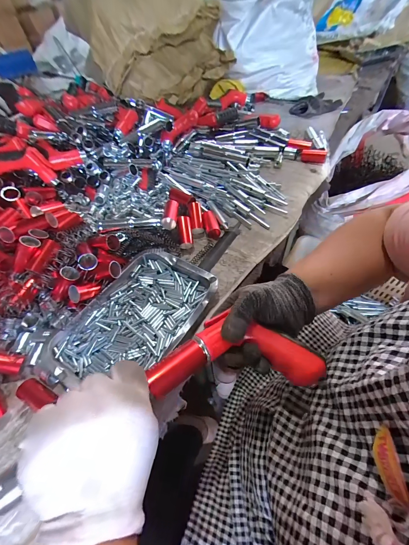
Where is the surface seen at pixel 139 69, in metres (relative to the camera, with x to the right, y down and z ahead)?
(-0.216, -0.678, 0.839)

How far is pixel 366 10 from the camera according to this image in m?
1.13

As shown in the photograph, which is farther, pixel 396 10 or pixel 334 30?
pixel 334 30

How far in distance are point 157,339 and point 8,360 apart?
220 millimetres

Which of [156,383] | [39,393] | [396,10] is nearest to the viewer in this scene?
[156,383]

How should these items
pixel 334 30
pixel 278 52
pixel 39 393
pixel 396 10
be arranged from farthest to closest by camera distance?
pixel 334 30, pixel 396 10, pixel 278 52, pixel 39 393

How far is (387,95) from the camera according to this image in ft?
5.18

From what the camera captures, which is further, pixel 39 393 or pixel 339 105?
pixel 339 105

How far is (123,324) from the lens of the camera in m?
0.41

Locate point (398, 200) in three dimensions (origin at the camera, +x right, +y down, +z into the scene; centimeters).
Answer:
(53.3, -19.7, 69.0)

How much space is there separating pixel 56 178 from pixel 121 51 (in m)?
0.53

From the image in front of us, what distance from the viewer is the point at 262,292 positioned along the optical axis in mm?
264

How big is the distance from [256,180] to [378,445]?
1.767 ft

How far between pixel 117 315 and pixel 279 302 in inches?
10.74

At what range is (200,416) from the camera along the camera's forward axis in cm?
80.2

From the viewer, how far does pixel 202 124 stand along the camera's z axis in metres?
0.76

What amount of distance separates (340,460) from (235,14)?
112.7cm

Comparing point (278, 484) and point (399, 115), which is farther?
point (399, 115)

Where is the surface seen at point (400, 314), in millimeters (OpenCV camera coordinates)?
(172, 37, 220)

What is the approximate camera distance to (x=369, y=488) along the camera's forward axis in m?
0.17

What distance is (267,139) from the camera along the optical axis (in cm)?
72.6

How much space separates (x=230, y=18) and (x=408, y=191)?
0.78 meters

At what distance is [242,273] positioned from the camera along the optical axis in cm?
46.0
